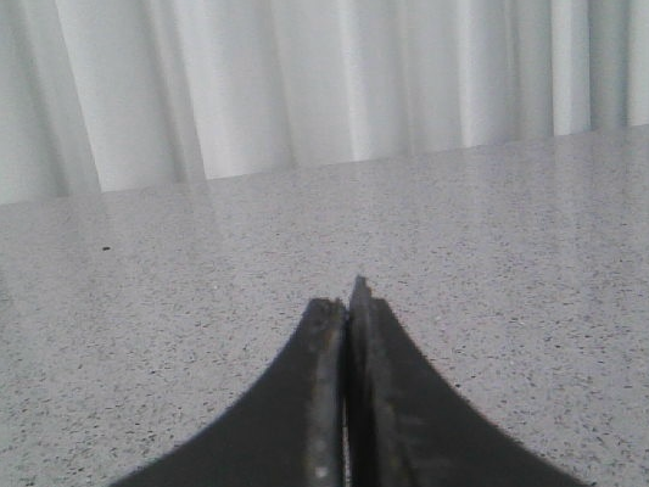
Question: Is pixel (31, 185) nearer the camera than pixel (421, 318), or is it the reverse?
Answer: Pixel (421, 318)

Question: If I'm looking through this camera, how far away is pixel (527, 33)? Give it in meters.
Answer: 0.67 meters

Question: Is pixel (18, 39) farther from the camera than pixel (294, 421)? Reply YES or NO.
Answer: YES

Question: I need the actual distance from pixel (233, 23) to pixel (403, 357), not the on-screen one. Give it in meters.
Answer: 0.64 meters

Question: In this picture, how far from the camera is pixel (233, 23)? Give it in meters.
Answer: 0.67 meters

